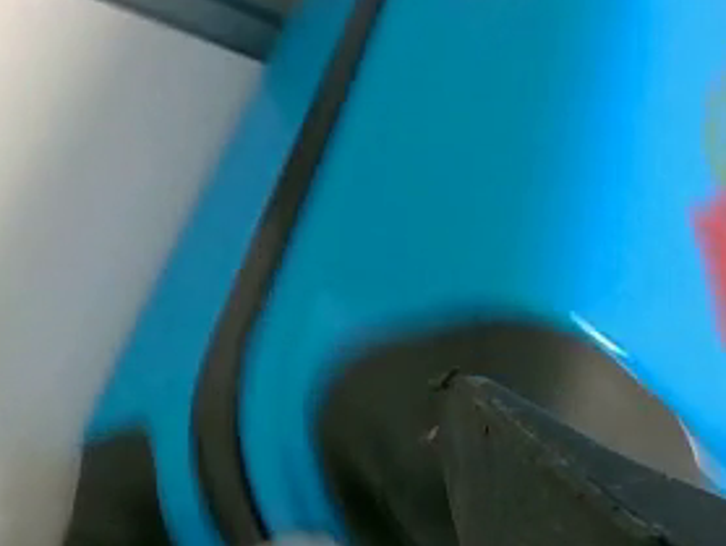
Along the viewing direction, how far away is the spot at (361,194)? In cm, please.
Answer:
30.2 centimetres.
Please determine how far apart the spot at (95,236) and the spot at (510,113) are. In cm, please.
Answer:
20.0 centimetres.
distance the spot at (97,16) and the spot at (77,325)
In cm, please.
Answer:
15.0 centimetres.
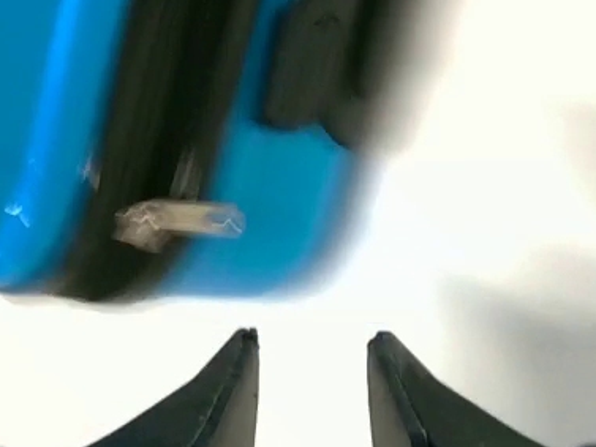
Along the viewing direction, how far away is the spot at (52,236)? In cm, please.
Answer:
21.1 centimetres.
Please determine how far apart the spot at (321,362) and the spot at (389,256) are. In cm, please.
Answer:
6.6 centimetres.
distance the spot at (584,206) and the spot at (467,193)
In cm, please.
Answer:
5.1 centimetres.
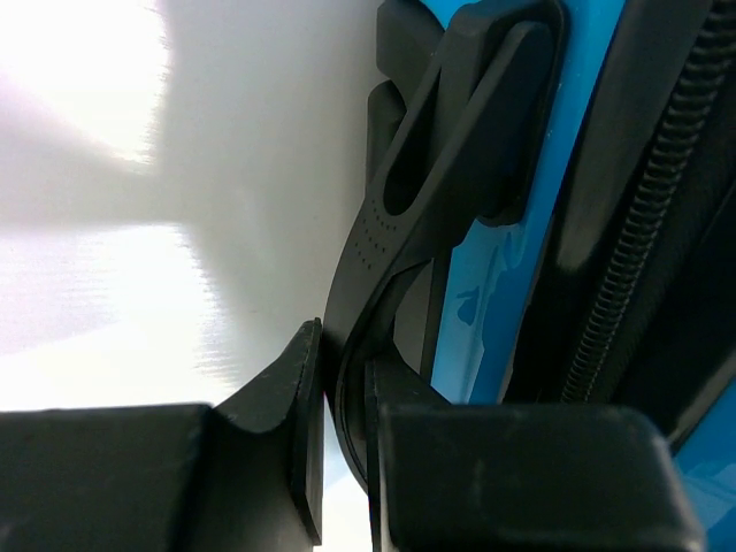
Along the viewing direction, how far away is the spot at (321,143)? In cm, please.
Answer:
15.7 centimetres.
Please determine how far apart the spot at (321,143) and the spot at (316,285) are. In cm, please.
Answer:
6.2 centimetres.
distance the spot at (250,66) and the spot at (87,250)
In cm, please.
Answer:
7.0 centimetres.
